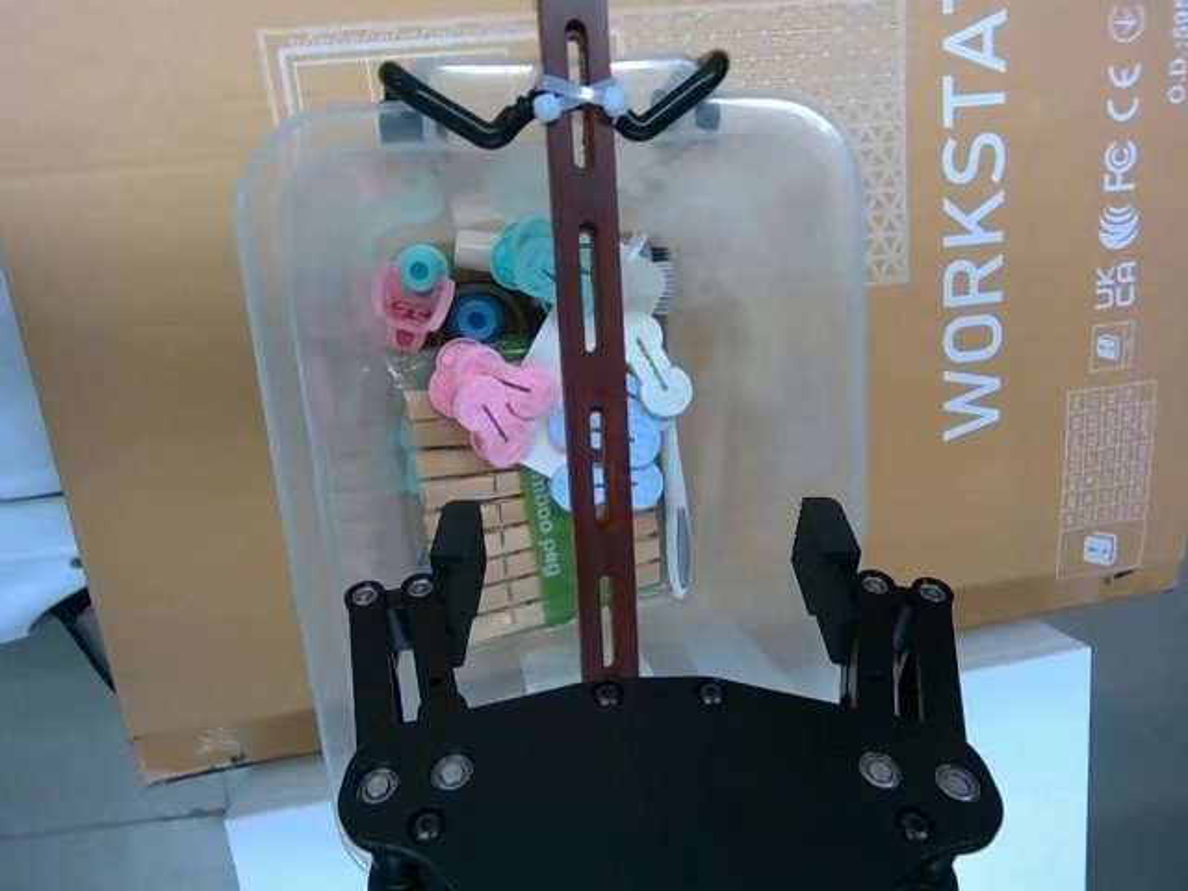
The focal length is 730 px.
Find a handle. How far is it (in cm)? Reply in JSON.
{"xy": [676, 511], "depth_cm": 39.3}
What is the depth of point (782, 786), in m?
0.106
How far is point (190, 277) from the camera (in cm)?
35.3
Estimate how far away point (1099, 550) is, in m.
0.467
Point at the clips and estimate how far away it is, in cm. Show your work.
Pixel: (492, 390)
Endpoints: (433, 375), (533, 425)
Apparent size = √((533 − 433)² + (425 − 375)²) = 112 px
Actual size ≈ 5.2 cm
Distance from the camera = focal length × actual size ÷ apparent size = 730 × 5.2 ÷ 112 = 33.9 cm
